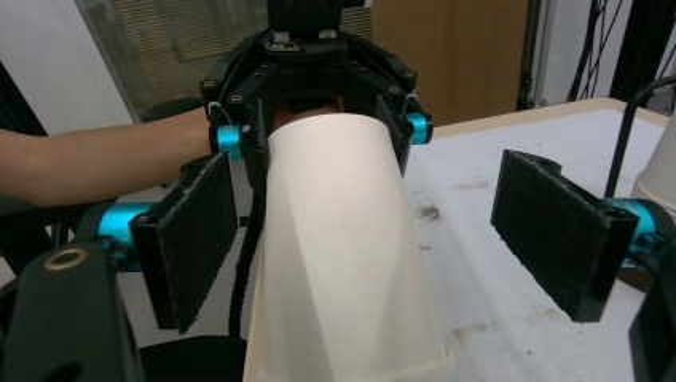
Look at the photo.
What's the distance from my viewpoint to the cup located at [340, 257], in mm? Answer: About 107 mm from the camera.
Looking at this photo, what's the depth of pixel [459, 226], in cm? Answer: Depth: 33.9 cm.
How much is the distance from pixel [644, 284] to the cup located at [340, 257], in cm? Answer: It's about 26.0 cm.
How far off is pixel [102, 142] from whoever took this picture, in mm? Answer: I'd say 323 mm.
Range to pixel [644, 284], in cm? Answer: Estimated at 24.4 cm.
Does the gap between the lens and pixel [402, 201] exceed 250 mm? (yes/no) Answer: No.
